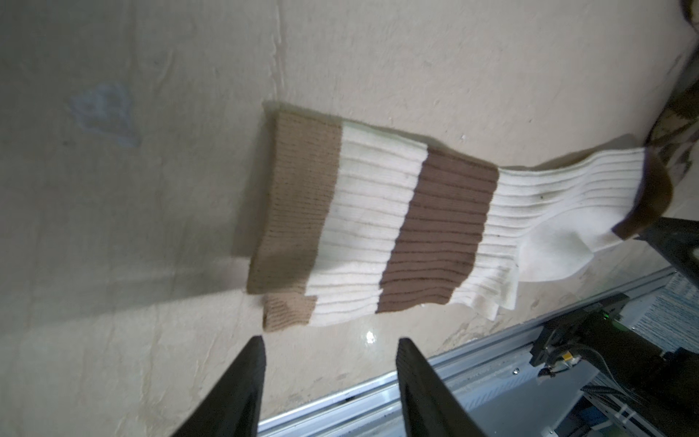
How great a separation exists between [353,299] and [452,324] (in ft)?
0.38

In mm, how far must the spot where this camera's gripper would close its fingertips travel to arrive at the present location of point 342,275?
36

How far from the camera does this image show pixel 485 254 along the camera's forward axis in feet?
0.54

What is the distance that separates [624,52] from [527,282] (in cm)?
16.6

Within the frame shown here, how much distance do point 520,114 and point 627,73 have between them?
0.294ft

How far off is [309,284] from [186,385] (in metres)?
0.08

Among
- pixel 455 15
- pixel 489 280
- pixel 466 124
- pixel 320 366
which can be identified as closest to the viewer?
pixel 455 15

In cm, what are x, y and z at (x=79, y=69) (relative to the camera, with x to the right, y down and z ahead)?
(-6.9, -3.6, 6.5)

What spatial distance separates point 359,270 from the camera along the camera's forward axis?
12.8cm

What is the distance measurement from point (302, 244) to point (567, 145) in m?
0.18

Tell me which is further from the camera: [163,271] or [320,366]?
[320,366]

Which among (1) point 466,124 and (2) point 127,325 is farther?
(1) point 466,124

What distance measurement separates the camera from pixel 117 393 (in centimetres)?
10.9

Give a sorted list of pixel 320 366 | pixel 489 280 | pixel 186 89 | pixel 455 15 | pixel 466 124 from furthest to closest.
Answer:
pixel 489 280, pixel 320 366, pixel 466 124, pixel 455 15, pixel 186 89

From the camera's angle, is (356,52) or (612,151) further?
(612,151)

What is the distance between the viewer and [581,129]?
0.515 ft

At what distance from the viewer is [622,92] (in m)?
0.16

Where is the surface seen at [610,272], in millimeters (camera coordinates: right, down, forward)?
(331, 69, 296)

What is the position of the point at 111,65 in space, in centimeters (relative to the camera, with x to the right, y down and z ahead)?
(-6.3, -3.8, 6.7)

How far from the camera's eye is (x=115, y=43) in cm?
6.6

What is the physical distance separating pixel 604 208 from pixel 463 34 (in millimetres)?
199

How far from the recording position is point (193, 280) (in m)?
0.10

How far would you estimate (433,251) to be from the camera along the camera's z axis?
143mm

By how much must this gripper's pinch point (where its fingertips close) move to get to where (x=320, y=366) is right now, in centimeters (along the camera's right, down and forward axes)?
(-1.1, 4.2, 6.1)

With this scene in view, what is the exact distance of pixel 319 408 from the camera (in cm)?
17.7

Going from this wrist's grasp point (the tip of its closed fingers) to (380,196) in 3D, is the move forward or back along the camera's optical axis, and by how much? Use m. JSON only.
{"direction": "forward", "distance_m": 0.021}

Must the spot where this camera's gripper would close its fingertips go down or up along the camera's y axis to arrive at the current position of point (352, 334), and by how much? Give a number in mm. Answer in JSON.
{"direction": "down", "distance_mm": 22}
